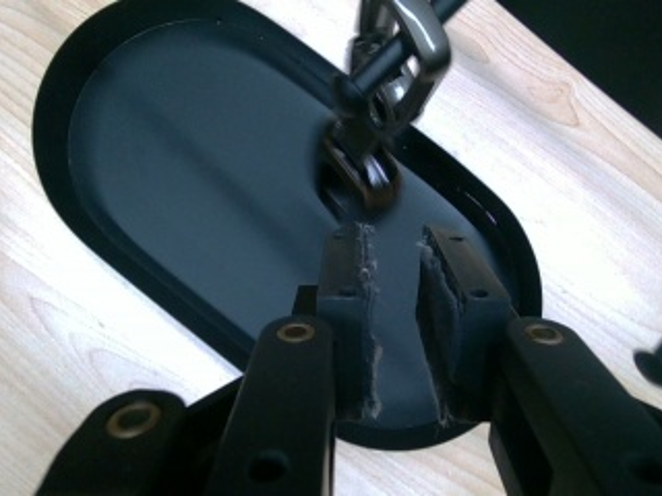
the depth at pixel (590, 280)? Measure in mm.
260
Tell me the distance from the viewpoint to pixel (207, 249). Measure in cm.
26.3
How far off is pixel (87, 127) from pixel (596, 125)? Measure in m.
0.303
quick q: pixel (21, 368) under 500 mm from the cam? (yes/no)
yes
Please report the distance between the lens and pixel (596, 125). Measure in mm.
264
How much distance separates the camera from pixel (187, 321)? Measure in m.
0.260
